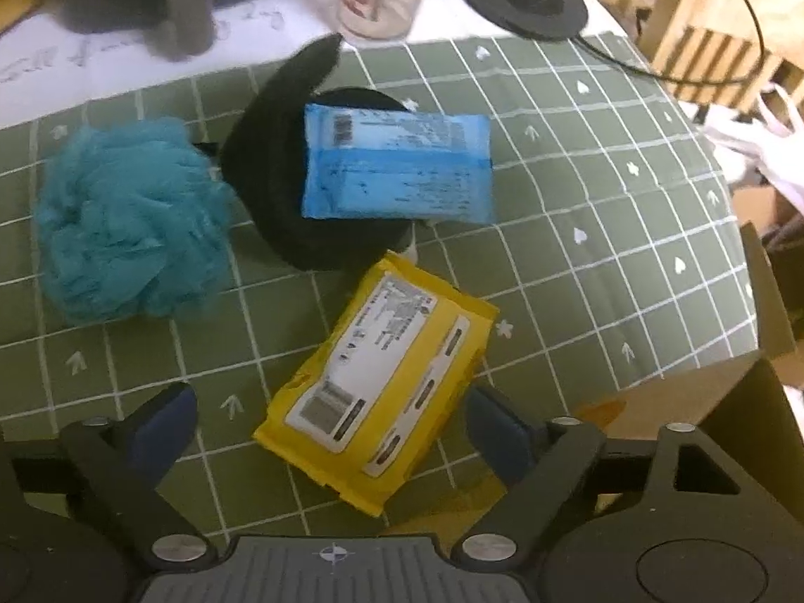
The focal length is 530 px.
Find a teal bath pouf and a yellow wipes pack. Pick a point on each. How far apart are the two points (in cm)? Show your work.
Teal bath pouf: at (134, 226), depth ≈ 25.6 cm
Yellow wipes pack: at (380, 381), depth ≈ 28.5 cm
Difference in the image plane ≈ 15.4 cm
Depth difference = 28.5 - 25.6 = 2.9 cm
Distance = √(difference in the image plane² + depth difference²) = √(15.4² + 2.9²) = 15.7 cm
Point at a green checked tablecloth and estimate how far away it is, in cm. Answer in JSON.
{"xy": [584, 240], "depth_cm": 38.2}
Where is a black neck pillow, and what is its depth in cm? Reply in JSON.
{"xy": [271, 156], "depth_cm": 27.9}
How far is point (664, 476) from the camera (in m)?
0.069
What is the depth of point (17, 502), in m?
0.063
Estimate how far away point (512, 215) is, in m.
0.381
